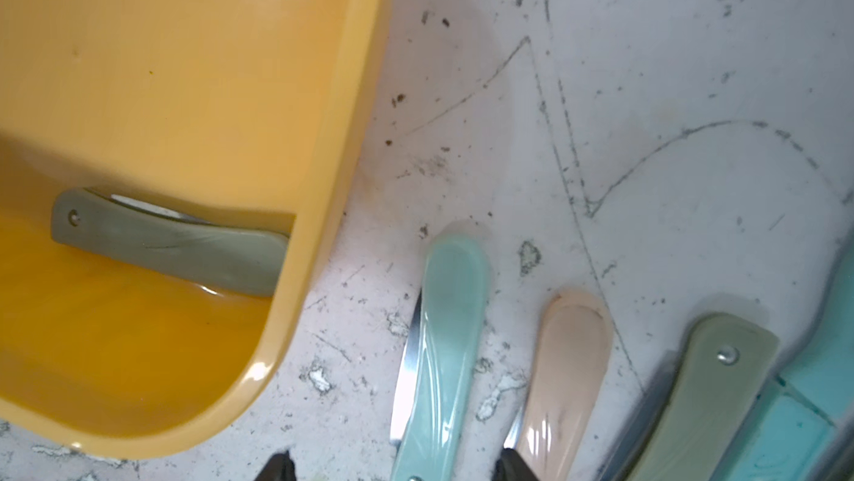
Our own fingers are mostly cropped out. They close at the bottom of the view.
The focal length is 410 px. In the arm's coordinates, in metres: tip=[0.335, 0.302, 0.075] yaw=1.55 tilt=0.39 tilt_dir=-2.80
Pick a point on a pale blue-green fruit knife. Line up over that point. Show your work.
Pale blue-green fruit knife: at (441, 349)
Where the gripper would land: (412, 381)
Offset right in the picture ≈ 0.010 m
Offset up in the picture ≈ 0.012 m
Picture right, in the arm's axes = (cos(yaw), sin(yaw)) = (cos(1.55), sin(1.55)) = (0.021, 1.000)
Picture up, in the arm's axes = (-sin(yaw), cos(yaw)) = (-1.000, 0.021)
Move = offset right * picture right + offset up * picture up = 0.010 * (0.021, 1.000) + 0.012 * (-1.000, 0.021) = (-0.012, 0.010) m
Target = tip + move = (0.335, 0.302) + (-0.012, 0.010) = (0.323, 0.312) m
Length of the move = sqrt((-0.012)^2 + 0.010^2) = 0.016 m
Lined up before moving (within 0.02 m)? 0.016 < 0.02, so yes
